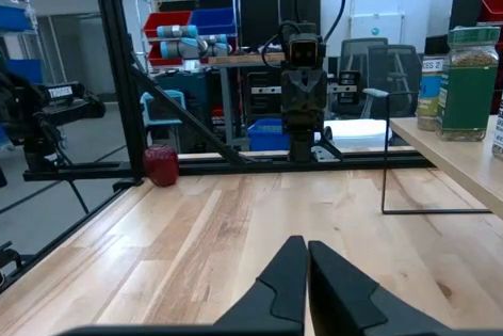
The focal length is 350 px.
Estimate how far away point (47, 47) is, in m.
4.768
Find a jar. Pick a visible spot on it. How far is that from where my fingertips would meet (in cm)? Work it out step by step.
Where the fingertips would meet: pixel (308, 253), depth ≈ 10.9 cm
Jar: pixel (470, 63), depth ≈ 32.9 cm
Forward = object depth - fingertip depth = 32.9 - 10.9 = 22.0 cm
Right of the fingertips ≈ 17.7 cm
Down from the fingertips ≈ -14.4 cm
Total distance = sqrt(forward^2 + right^2 + down^2) = sqrt(22.0^2 + 17.7^2 + (-14.4)^2) = 31.7 cm
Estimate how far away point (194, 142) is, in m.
2.801
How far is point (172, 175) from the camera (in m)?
0.713
